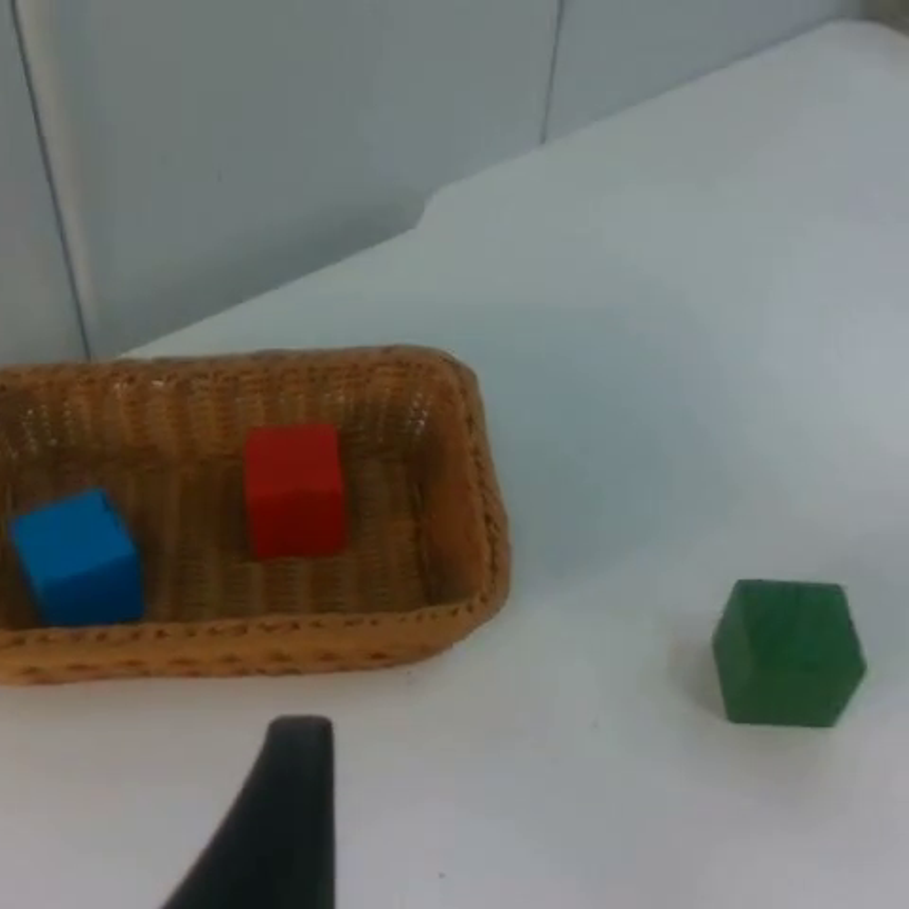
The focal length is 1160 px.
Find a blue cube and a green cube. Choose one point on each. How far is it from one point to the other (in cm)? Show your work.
Blue cube: at (78, 553), depth: about 55.1 cm
Green cube: at (786, 650), depth: about 52.2 cm
Gap in the image plane: about 32.5 cm
Depth gap = 55.1 - 52.2 = 2.9 cm
Distance = sqrt(gap in the image plane^2 + depth gap^2) = sqrt(32.5^2 + 2.9^2) = 32.6 cm
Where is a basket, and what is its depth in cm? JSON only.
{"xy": [192, 650], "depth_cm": 51.5}
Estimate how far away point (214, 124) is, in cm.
72.0
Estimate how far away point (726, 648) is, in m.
0.557
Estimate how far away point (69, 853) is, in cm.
51.5
